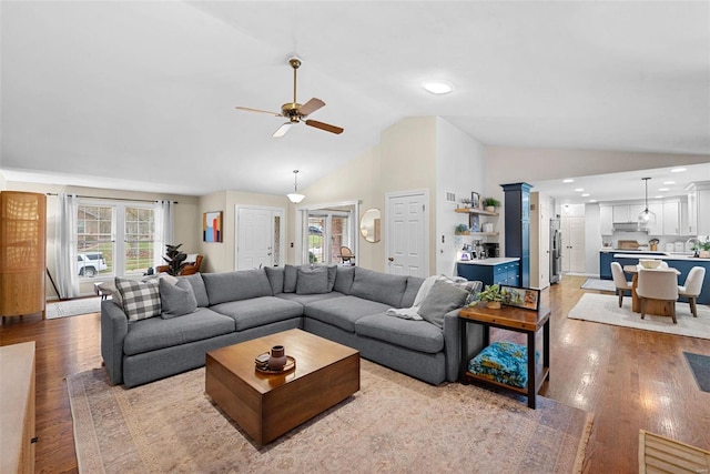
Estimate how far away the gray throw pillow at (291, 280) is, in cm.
454.3
